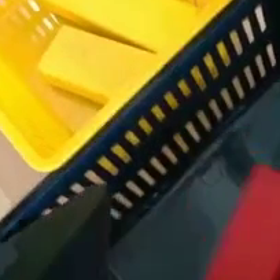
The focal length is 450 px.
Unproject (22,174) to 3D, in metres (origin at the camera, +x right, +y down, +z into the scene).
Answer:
(-0.059, 0.018, 0.227)

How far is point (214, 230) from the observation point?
18.6 centimetres

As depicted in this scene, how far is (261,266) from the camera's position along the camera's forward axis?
16.0 centimetres

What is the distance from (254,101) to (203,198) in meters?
0.050

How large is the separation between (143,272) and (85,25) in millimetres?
129

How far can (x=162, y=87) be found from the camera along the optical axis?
160 mm

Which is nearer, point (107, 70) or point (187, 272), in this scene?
point (187, 272)

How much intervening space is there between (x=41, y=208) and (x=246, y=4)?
104 mm

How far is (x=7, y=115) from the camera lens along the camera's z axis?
174mm

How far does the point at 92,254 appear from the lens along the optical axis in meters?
0.094

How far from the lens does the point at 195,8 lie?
0.210 meters

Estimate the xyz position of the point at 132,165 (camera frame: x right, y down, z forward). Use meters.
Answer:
(-0.003, 0.010, 0.176)

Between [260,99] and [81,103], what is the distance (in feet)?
0.291

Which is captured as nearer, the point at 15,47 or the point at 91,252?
the point at 91,252

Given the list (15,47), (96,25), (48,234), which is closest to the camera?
(48,234)

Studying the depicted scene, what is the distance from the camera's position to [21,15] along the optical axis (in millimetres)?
257

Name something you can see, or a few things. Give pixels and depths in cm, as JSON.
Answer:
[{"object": "red block", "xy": [244, 253], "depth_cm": 16.3}]

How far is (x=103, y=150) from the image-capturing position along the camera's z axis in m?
0.160
